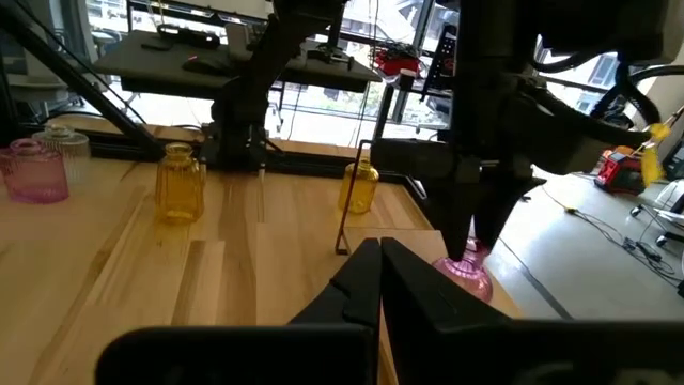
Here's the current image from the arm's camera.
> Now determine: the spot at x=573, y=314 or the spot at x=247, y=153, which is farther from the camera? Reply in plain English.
Looks like the spot at x=573, y=314.
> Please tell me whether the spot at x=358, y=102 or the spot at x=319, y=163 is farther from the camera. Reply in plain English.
My answer is the spot at x=358, y=102.
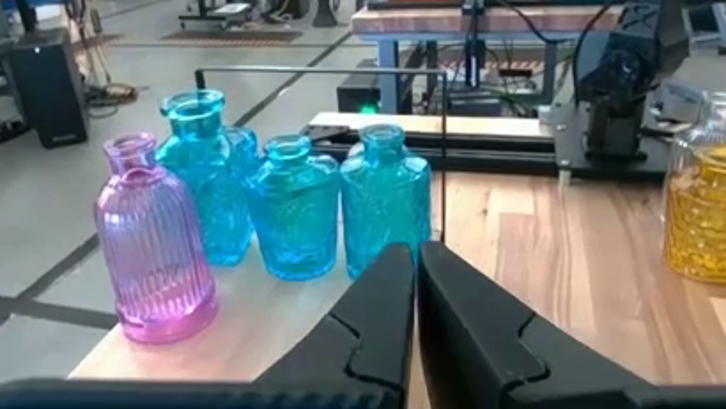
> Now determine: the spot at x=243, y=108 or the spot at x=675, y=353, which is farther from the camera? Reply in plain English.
Looks like the spot at x=243, y=108.
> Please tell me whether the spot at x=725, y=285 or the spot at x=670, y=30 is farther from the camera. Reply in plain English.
My answer is the spot at x=670, y=30.
